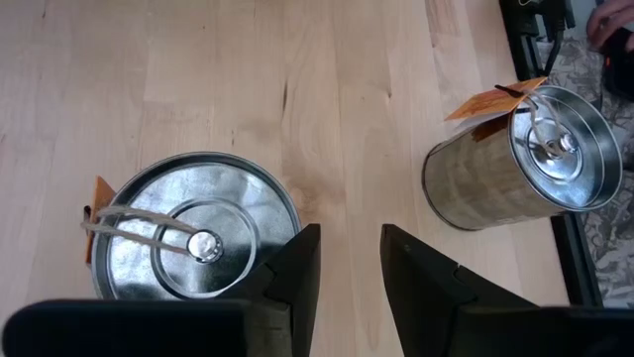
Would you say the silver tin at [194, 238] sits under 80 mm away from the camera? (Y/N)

N

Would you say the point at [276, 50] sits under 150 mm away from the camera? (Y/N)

N

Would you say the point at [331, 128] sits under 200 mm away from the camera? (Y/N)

N

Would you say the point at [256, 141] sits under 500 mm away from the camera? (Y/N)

Y

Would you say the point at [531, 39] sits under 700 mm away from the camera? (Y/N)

Y

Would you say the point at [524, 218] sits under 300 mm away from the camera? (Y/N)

Y

